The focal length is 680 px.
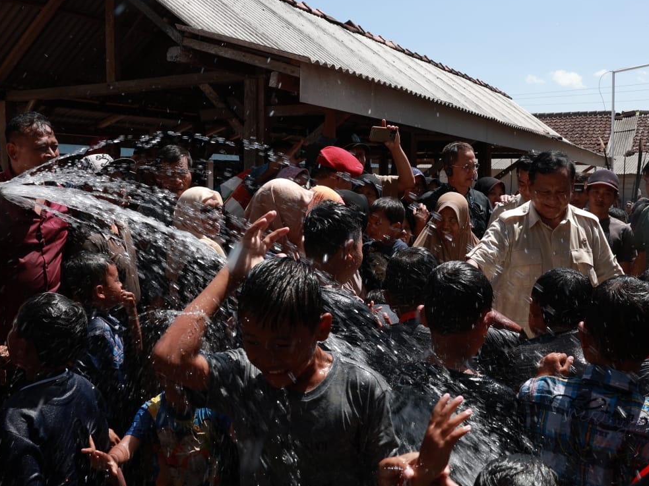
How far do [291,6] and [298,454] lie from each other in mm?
10078

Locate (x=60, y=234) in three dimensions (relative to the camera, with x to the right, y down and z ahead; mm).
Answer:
(-1531, -48, 3973)

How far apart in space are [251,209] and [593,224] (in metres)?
2.16

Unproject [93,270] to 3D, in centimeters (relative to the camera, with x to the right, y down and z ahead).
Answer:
(-126, 15, 372)

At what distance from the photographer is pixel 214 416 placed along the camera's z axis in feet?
10.3

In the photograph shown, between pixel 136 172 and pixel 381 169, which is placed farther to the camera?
pixel 381 169

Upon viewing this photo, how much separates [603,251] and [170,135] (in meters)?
8.50

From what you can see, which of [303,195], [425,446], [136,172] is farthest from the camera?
[136,172]

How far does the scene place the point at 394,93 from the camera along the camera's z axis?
8004mm

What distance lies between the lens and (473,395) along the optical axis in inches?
108

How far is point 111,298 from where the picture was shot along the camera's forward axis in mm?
3787

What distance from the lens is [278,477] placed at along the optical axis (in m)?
2.07

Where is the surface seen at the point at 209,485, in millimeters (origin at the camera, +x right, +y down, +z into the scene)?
(-526, 1108, 3132)

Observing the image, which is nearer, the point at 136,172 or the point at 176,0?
the point at 136,172

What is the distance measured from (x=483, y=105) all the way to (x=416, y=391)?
10750 millimetres

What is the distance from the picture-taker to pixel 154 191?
5286 millimetres

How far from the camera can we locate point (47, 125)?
3.90m

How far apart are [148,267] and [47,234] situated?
0.87 meters

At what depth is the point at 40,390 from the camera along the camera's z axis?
2.78 m

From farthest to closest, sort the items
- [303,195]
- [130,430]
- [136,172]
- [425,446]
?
[136,172] > [303,195] > [130,430] > [425,446]

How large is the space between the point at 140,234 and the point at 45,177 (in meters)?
0.81

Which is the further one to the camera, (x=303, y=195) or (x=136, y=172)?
(x=136, y=172)

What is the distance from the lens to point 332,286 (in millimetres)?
3315
